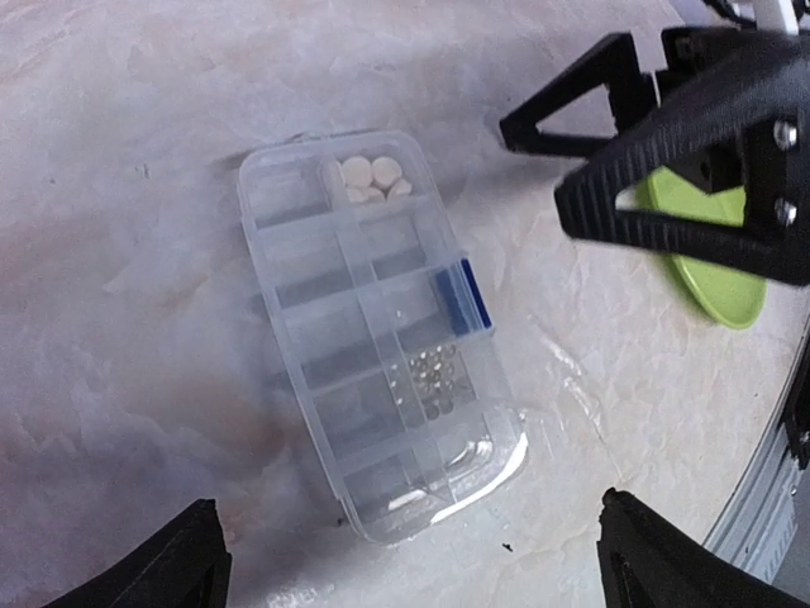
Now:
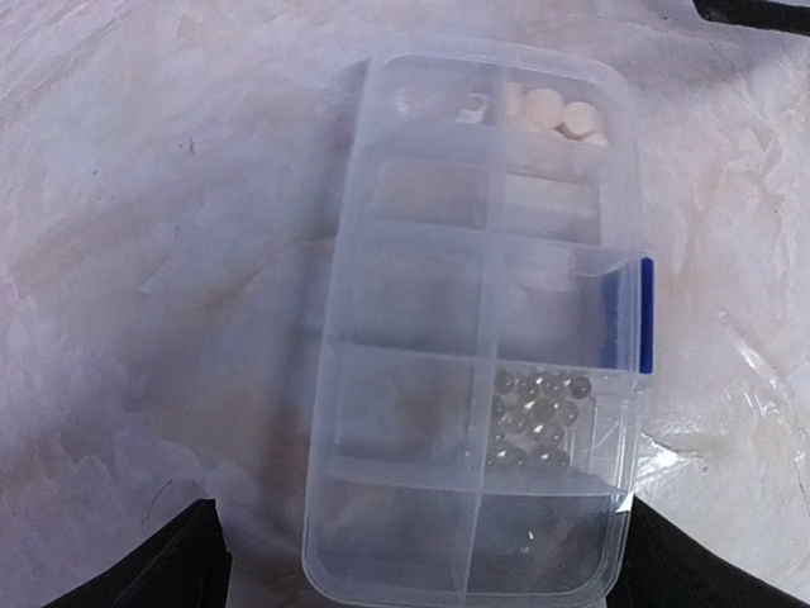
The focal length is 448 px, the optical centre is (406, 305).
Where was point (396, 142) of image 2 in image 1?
[308, 188]
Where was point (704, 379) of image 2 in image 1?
[517, 359]
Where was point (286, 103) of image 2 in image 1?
[225, 146]
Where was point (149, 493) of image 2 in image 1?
[116, 460]
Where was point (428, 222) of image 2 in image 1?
[329, 248]
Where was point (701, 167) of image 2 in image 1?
[519, 216]
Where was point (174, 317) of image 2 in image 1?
[136, 312]
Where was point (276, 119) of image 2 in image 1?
[217, 159]
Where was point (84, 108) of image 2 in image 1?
[37, 117]
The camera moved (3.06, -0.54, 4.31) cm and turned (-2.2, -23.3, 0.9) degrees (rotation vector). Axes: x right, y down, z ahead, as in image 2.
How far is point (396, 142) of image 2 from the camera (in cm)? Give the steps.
In image 1: (308, 188)
Lens distortion: small
Without the rotation = (308, 188) rotated by (2.2, 23.3, -0.9) degrees = (491, 170)
Parallax in x = 491 - 396 = 95 px
Pixels from centre = 491 - 406 = 85 px
Depth = (focal length * move right - pixels from centre * move ahead) / parallax = (448 * 3.06 - 85 * 4.31) / 95 = (1370.88 - 366.35) / 95 = 1004.53 / 95 = 10.6 cm
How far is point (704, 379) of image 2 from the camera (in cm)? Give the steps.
In image 1: (517, 359)
Lens distortion: too large to triangulate
Depth: about 10.1 cm
